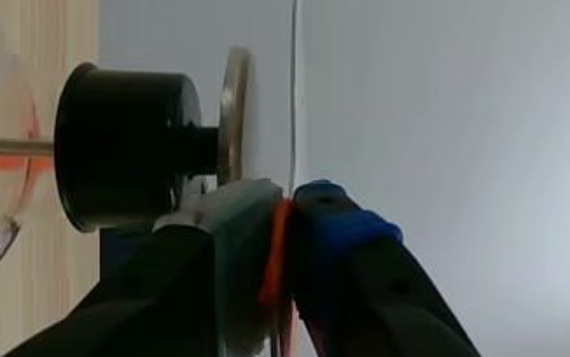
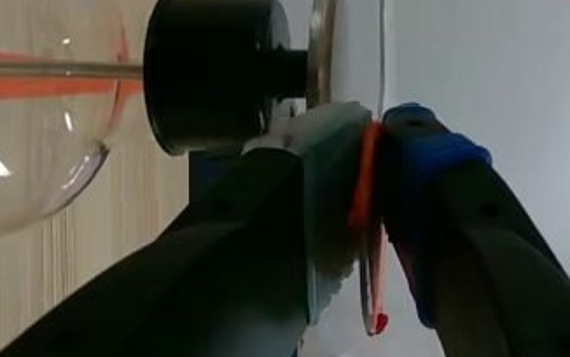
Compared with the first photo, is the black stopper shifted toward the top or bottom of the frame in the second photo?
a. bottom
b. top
b
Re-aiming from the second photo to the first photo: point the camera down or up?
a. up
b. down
a
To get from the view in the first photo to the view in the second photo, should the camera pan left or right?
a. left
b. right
a
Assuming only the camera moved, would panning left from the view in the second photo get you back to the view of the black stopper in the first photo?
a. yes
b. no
b
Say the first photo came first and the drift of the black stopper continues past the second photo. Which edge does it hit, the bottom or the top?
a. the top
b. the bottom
a
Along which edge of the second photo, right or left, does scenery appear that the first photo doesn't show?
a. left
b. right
a
